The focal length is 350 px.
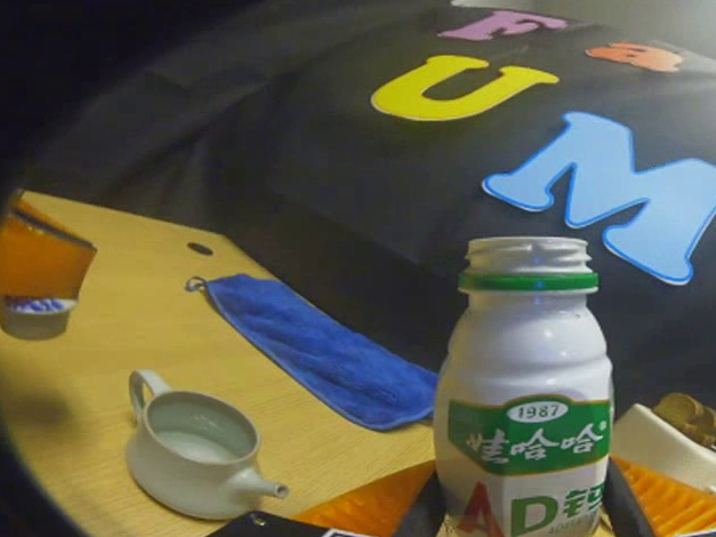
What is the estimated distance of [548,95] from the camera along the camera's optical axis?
17.79 inches

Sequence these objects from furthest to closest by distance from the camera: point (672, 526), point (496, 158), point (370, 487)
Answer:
point (496, 158), point (370, 487), point (672, 526)

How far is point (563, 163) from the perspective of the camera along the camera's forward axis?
445 millimetres

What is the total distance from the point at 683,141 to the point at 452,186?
0.409m

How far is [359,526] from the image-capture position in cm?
7.6

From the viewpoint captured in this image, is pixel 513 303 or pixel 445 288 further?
pixel 445 288

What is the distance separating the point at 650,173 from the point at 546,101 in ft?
0.728

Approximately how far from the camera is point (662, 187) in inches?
14.45

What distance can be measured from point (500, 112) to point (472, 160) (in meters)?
0.120

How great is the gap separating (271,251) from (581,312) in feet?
2.233

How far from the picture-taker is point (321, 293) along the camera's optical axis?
63.0 cm

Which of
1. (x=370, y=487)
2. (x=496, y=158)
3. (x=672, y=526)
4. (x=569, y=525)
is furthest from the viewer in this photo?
(x=496, y=158)

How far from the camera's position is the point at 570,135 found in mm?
439

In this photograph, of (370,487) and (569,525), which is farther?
(370,487)

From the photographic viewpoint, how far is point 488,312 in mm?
92

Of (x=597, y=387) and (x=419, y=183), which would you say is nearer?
(x=597, y=387)

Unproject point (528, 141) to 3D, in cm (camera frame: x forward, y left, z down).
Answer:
(47.5, -23.8, -25.0)

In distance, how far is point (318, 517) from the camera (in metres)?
0.083

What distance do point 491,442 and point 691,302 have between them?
0.513 m

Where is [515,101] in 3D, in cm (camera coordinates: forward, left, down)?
(48.3, -21.5, -34.9)

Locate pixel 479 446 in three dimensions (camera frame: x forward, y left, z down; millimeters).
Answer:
(81, -32, 57)

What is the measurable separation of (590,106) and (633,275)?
0.342m

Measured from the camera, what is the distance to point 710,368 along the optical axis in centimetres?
29.3
